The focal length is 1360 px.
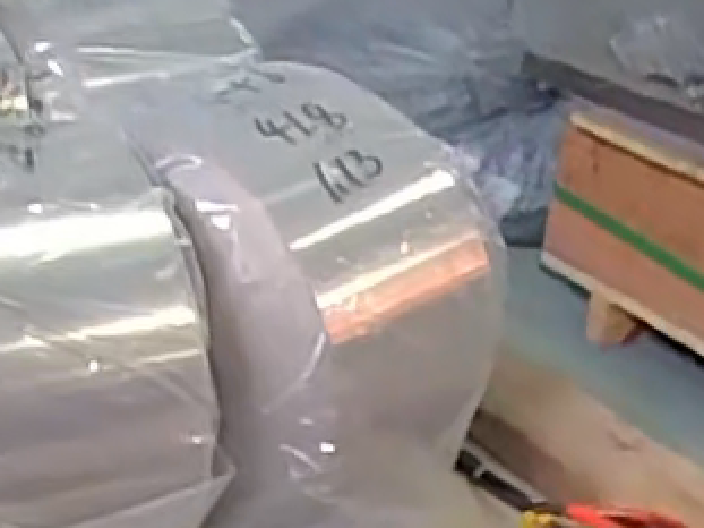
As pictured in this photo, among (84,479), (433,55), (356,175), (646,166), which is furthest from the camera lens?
(433,55)

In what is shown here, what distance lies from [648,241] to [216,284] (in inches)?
29.14

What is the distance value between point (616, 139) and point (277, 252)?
2.489ft

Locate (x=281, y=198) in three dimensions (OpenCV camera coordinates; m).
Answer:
(-0.039, -0.036, 0.749)

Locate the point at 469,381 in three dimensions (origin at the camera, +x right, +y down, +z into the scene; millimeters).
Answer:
(70, 70, 815)

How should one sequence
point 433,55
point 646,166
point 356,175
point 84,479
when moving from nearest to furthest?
point 84,479 → point 356,175 → point 646,166 → point 433,55

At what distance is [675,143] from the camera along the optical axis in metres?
1.32

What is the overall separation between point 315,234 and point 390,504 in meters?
0.16

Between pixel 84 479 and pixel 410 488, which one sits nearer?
pixel 84 479

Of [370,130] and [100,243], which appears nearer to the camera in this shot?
[100,243]

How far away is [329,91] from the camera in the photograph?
77.7cm

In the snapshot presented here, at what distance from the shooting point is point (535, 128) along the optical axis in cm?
165.9

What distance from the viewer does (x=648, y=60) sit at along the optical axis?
1.40 m

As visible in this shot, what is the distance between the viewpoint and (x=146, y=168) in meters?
0.70

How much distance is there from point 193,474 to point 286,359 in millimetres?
73

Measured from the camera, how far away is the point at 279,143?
0.74 metres

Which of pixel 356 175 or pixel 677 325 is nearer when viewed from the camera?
pixel 356 175

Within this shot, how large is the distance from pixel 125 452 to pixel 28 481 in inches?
1.92

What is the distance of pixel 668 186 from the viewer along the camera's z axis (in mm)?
1312

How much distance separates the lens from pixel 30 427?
2.104 ft

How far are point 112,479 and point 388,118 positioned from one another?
0.26 metres

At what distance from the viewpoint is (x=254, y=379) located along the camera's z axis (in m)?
0.68

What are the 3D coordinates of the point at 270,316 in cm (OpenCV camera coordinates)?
(-4.0, 2.6, 67.5)
